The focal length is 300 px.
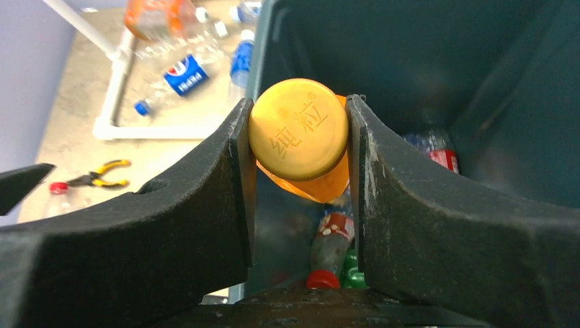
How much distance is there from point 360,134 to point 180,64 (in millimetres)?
536

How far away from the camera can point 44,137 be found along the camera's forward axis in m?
0.61

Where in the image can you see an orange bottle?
(321, 185)

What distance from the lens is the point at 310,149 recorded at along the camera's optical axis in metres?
0.12

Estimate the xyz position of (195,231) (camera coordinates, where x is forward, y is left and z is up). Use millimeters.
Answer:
(70, 24, -15)

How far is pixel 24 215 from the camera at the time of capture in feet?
1.82

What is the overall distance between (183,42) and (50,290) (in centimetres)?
68.0

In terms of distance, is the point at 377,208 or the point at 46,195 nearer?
the point at 377,208

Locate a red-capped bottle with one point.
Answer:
[328,249]

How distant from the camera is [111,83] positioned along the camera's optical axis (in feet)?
1.98

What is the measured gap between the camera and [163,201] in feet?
0.21

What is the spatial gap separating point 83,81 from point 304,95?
28.38 inches

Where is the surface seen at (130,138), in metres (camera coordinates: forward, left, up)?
(0.569, 0.318, 0.056)

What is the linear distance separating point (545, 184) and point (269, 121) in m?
0.27

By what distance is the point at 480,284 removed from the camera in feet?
0.15

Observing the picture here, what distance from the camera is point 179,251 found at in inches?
2.53

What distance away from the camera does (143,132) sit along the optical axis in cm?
55.9

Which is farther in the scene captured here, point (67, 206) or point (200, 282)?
point (67, 206)

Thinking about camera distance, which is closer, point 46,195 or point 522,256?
point 522,256
